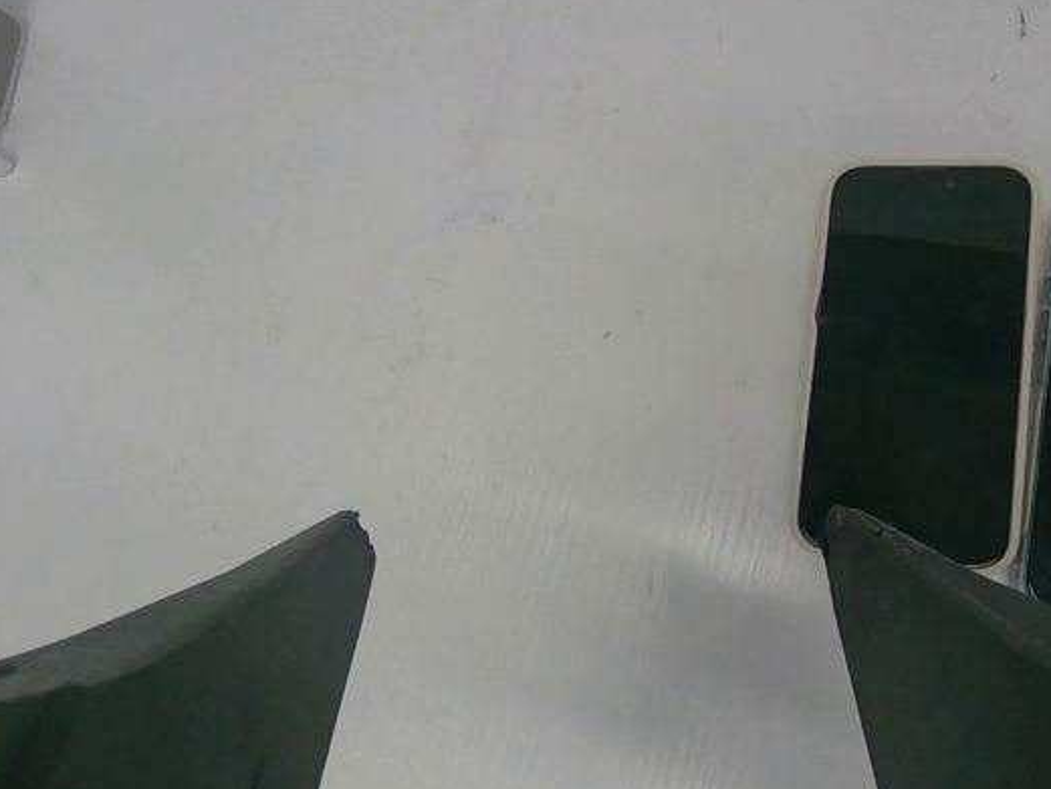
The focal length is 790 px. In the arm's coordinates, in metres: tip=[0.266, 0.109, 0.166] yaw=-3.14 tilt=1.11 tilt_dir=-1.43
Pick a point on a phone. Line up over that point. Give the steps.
Phone: pixel (914, 394)
Where the gripper would land: (715, 567)
Error right in the picture ≈ 0.073 m
Error up in the picture ≈ 0.059 m
Picture right, in the arm's axes = (cos(yaw), sin(yaw)) = (cos(-3.14), sin(-3.14)) = (-1.000, -0.002)
Picture up, in the arm's axes = (-sin(yaw), cos(yaw)) = (0.002, -1.000)
Move = error right * picture right + error up * picture up = 0.073 * (-1.000, -0.002) + 0.059 * (0.002, -1.000) = (-0.073, -0.059) m
New position = tip + move = (0.266, 0.109) + (-0.073, -0.059) = (0.193, 0.050) m
Distance to move = sqrt((-0.073)^2 + (-0.059)^2) = 0.094 m
Lined up already (within 0.02 m)? 0.094 >= 0.02, so no
